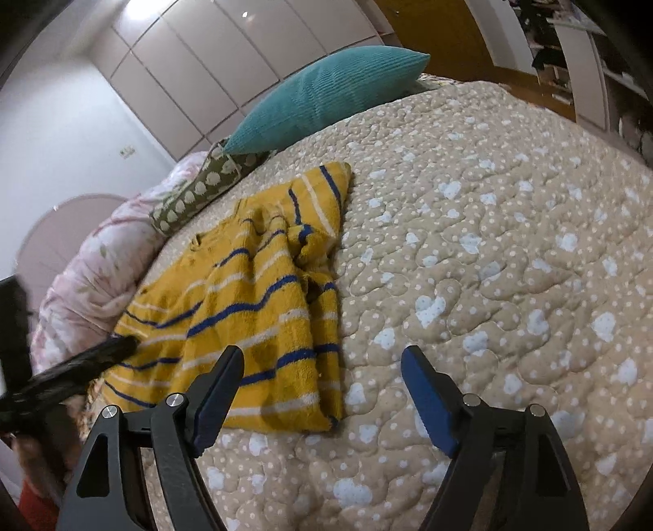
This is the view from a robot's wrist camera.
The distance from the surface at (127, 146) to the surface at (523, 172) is 2.528 metres.
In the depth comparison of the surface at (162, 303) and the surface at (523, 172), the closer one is the surface at (523, 172).
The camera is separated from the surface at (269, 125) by 0.397 metres.
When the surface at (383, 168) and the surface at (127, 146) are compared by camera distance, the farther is the surface at (127, 146).
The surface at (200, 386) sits 0.078 metres from the camera.
